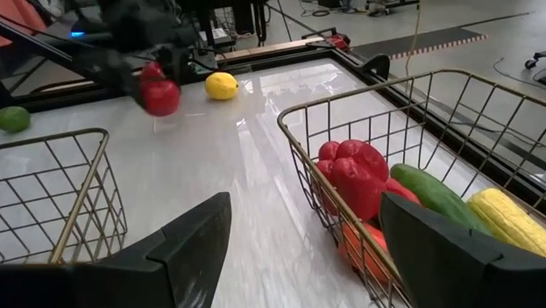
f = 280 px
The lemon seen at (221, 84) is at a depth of 55.1 centimetres.
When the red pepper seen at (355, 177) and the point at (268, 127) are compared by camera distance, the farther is the point at (268, 127).
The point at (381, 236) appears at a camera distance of 25.5 centimetres.
